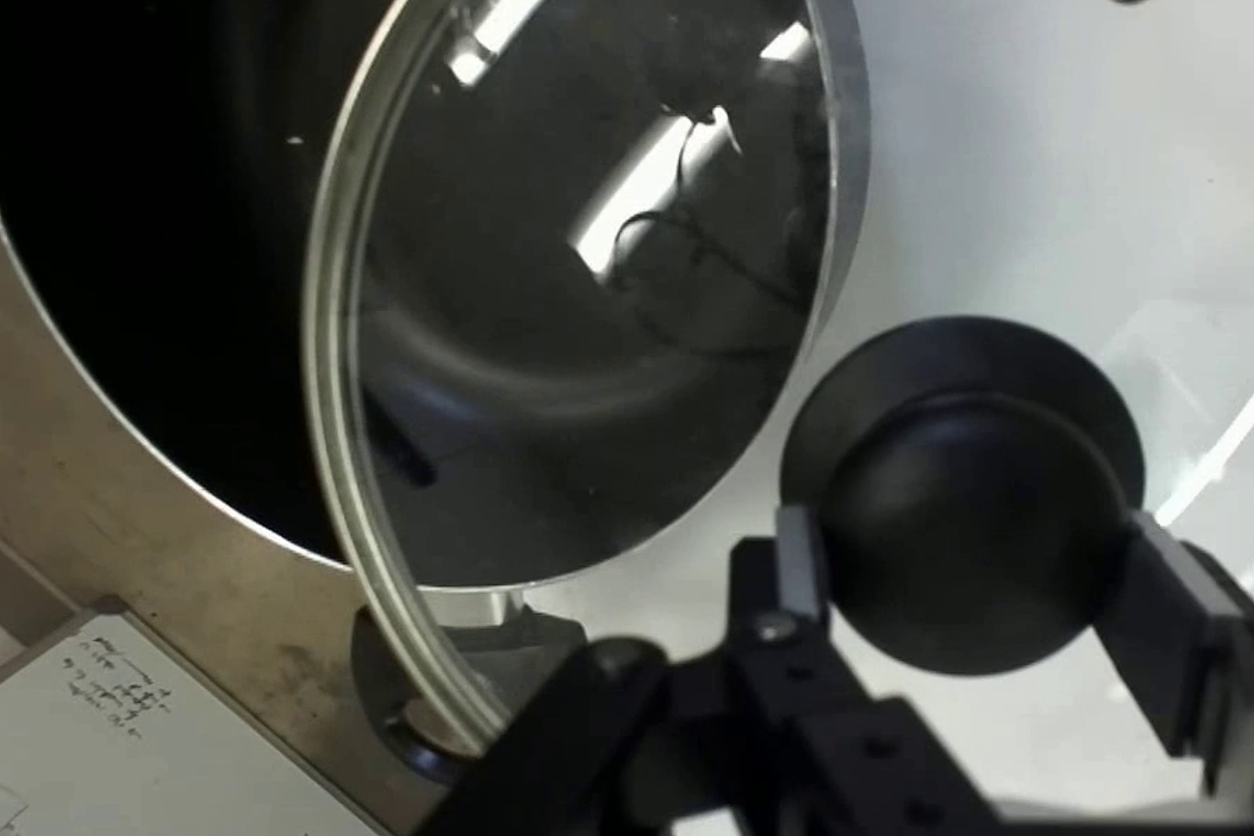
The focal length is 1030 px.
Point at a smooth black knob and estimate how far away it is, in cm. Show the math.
Location: (964, 444)
Opposite edges: (891, 332), (1056, 649)
Size in the image = sqrt((1056 - 891)^2 + (649 - 332)^2) = 357 px
Actual size ≈ 5.8 cm
Depth = focal length * actual size / size in the image = 1030 * 5.8 / 357 = 16.7 cm
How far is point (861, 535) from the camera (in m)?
0.161
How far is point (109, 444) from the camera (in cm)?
142.9
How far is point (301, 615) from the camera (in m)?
1.459
